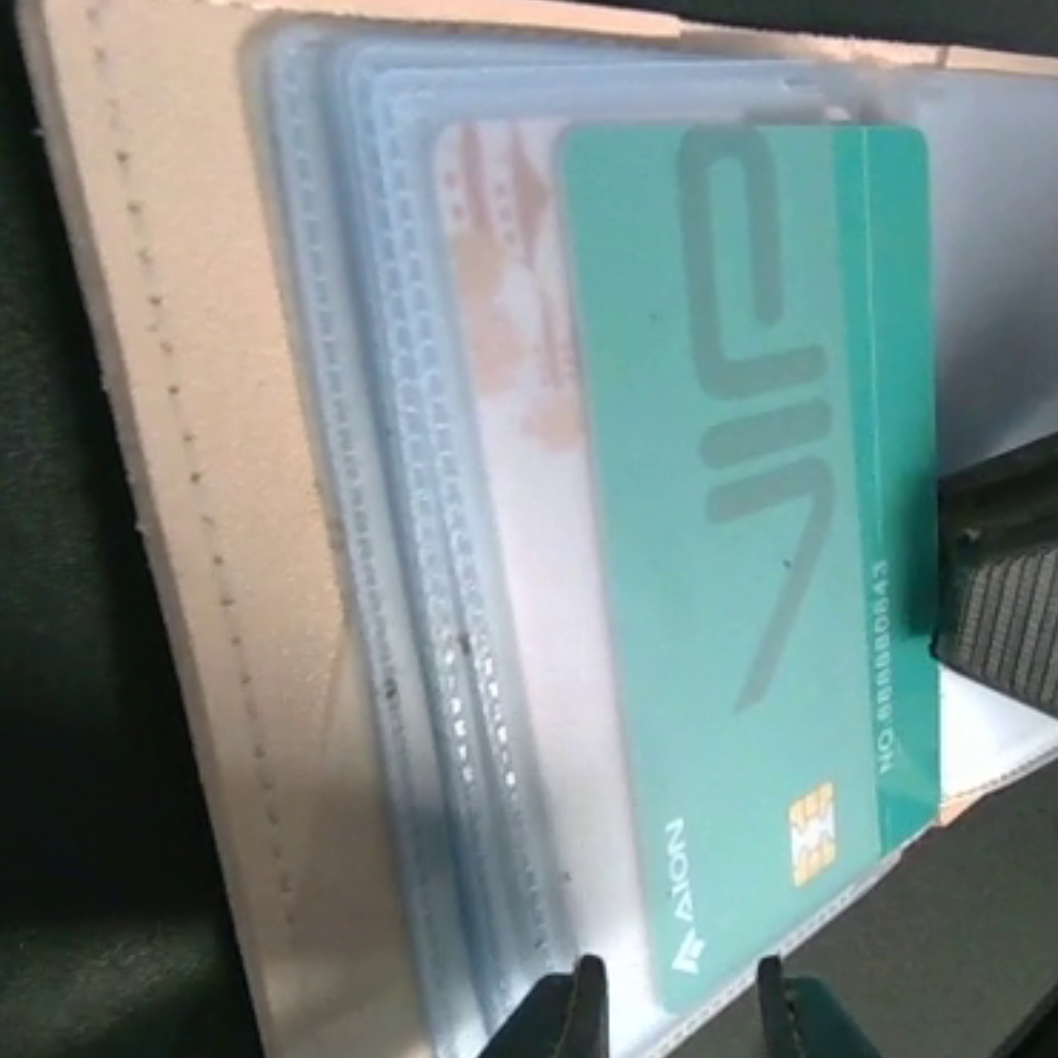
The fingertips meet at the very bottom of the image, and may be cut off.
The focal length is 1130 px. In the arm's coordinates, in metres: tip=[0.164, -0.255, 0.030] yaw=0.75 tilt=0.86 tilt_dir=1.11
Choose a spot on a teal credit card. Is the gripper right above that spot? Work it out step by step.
Teal credit card: at (750, 261)
Going straight down, the gripper lands at: (551, 967)
Offset right in the image ≈ 0.022 m
Offset up in the image ≈ 0.067 m
Image right, in the arm's axes = (cos(yaw), sin(yaw)) = (cos(0.75), sin(0.75)) = (0.732, 0.682)
Image up, in the arm's axes = (-sin(yaw), cos(yaw)) = (-0.682, 0.732)
Move = offset right × image right + offset up × image up = 0.022 × (0.732, 0.682) + 0.067 × (-0.682, 0.732) = (-0.030, 0.064) m
Goal = tip + move = (0.164, -0.255) + (-0.030, 0.064) = (0.134, -0.191) m
Length of the move = √((-0.030)² + 0.064²) = 0.071 m
Lined up (within 0.02 m)? 0.071 ≥ 0.02, so no
